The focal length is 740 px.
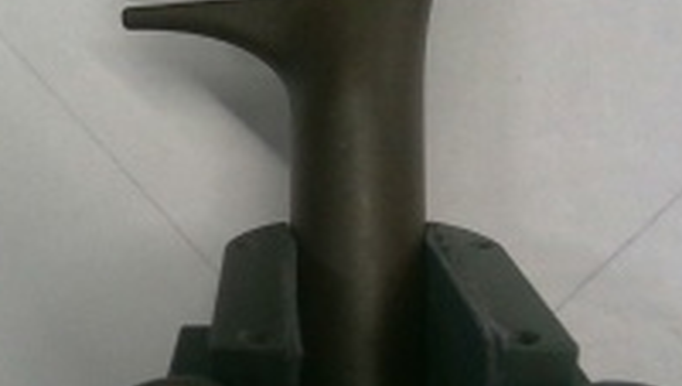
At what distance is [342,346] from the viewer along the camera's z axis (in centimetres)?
8.4

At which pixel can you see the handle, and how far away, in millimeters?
(359, 356), 83 millimeters

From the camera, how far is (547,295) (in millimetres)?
123

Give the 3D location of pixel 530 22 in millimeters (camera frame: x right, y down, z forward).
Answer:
(32, -29, 133)

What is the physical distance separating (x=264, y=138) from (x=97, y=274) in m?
0.04

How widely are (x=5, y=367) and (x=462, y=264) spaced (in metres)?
0.08

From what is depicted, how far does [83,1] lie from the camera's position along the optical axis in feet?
0.44

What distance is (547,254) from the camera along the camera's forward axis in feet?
0.41

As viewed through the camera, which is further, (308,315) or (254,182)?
(254,182)

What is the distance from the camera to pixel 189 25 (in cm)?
9.5

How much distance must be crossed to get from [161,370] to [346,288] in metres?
0.05

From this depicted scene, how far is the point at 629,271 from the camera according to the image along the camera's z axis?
0.408 feet

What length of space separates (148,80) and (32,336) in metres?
0.05

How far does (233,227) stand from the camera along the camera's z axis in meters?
0.13

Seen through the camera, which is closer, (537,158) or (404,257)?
(404,257)

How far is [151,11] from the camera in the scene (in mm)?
95

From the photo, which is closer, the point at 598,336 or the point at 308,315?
the point at 308,315

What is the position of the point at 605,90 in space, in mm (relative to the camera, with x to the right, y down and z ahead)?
(44, -17, 131)
